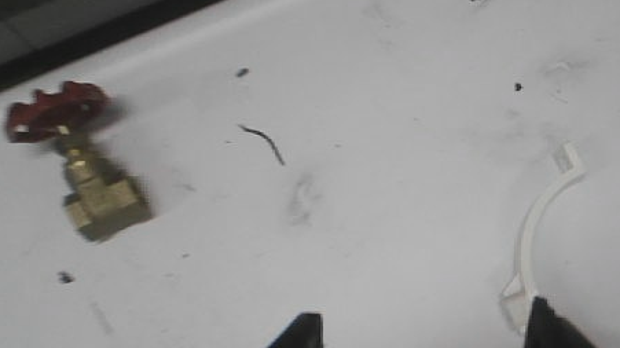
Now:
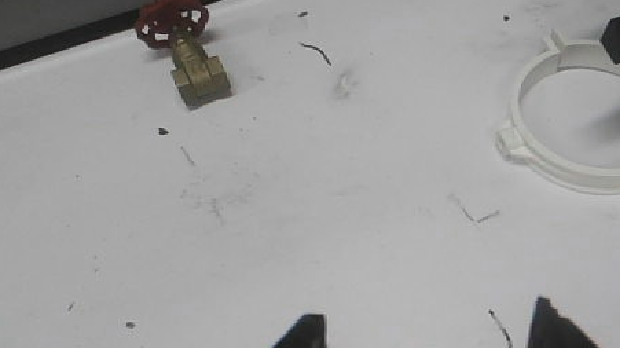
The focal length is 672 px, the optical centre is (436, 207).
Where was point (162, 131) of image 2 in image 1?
[65, 277]
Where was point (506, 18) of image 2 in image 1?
[518, 87]
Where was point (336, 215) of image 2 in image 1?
out of view
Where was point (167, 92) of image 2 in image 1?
[64, 211]
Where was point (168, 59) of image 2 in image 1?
[58, 155]
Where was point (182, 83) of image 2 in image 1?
[82, 223]
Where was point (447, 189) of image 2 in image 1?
out of view
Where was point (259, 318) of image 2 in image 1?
out of view
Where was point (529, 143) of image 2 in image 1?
hidden
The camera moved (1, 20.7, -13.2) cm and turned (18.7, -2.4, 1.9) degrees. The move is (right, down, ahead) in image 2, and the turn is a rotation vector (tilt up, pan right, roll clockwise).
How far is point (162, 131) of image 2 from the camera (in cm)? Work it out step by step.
Match in image 1: (65, 277)
Lens distortion: small
With the camera's turn undone = (65, 277) rotated by (-18.7, 2.4, -1.9) degrees = (74, 524)
Shift in y = 524 - 131 = 393 px
Pixels from centre = 524 - 207 = 317 px
Depth = (focal length * move down - pixels from centre * move ahead) / shift = (672 * 20.7 - 317 * (-13.2)) / 393 = (13910.4 - (-4184.4)) / 393 = 18094.8 / 393 = 46.0 cm
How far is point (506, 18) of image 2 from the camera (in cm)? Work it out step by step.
Match in image 1: (518, 87)
Lens distortion: small
With the camera's turn undone = (518, 87) rotated by (-18.7, 2.4, -1.9) degrees = (546, 305)
Shift in y = 305 - 18 = 287 px
Pixels from centre = 305 - 207 = 98 px
Depth = (focal length * move down - pixels from centre * move ahead) / shift = (672 * 20.7 - 98 * (-13.2)) / 287 = (13910.4 - (-1293.6)) / 287 = 15204 / 287 = 53.0 cm
